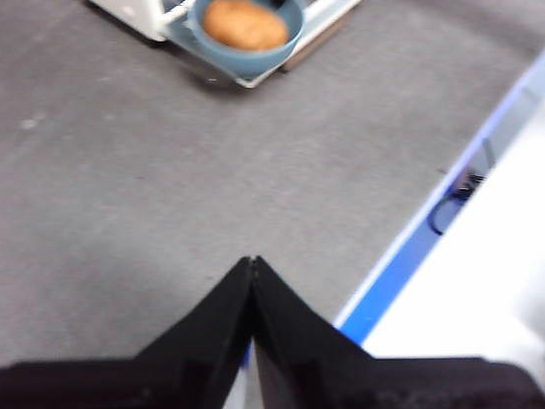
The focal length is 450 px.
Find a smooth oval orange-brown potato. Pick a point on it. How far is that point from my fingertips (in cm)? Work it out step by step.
Where the fingertips would meet: at (254, 289), depth ≈ 12.3 cm
Smooth oval orange-brown potato: at (240, 24), depth ≈ 51.6 cm
Ahead = object depth - fingertip depth = 51.6 - 12.3 = 39.3 cm
Right of the fingertips ≈ -1.3 cm
Down from the fingertips ≈ -21.0 cm
Distance = sqrt(ahead^2 + right^2 + down^2) = sqrt(39.3^2 + (-1.3)^2 + (-21.0)^2) = 44.6 cm
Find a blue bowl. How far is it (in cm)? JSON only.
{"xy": [247, 63], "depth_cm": 50.6}
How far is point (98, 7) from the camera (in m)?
0.684
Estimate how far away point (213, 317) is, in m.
0.093
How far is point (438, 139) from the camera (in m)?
0.509
